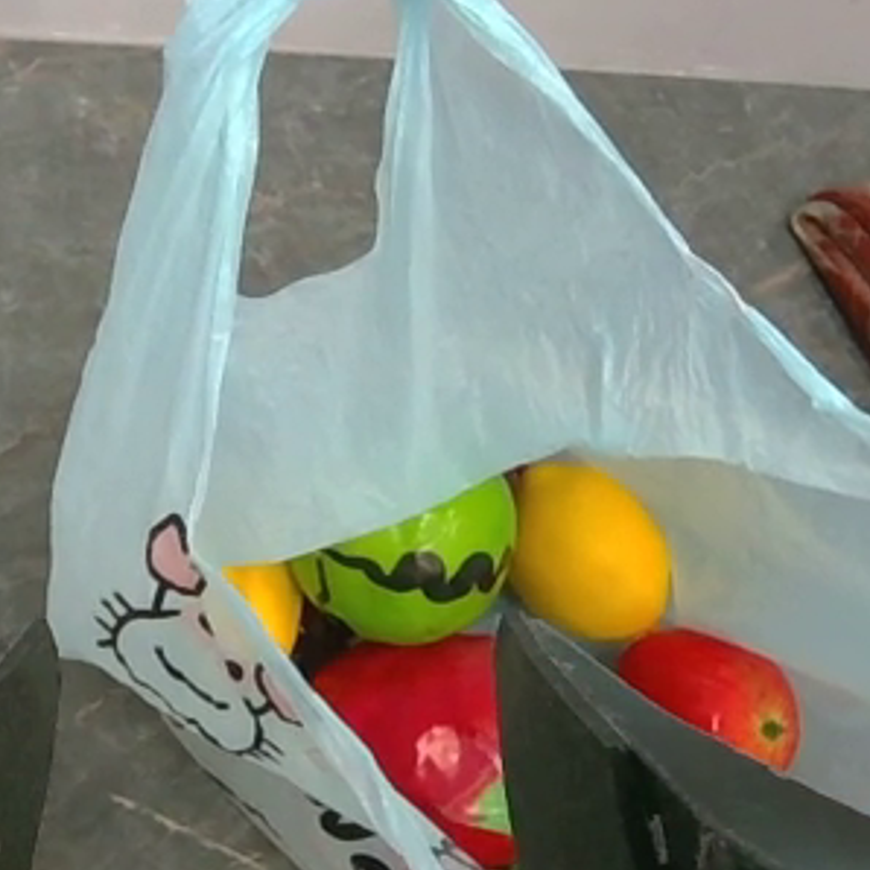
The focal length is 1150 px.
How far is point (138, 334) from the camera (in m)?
0.270
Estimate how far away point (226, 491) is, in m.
0.339
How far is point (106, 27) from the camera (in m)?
0.579
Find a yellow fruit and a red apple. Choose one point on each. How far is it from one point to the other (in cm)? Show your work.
Yellow fruit: at (591, 547), depth ≈ 42.7 cm
Red apple: at (713, 687), depth ≈ 43.3 cm
Offset in the image plane ≈ 7.2 cm
Depth offset = 43.3 - 42.7 = 0.6 cm
Straight-line distance = √(offset in the image plane² + depth offset²) = √(7.2² + 0.6²) = 7.2 cm
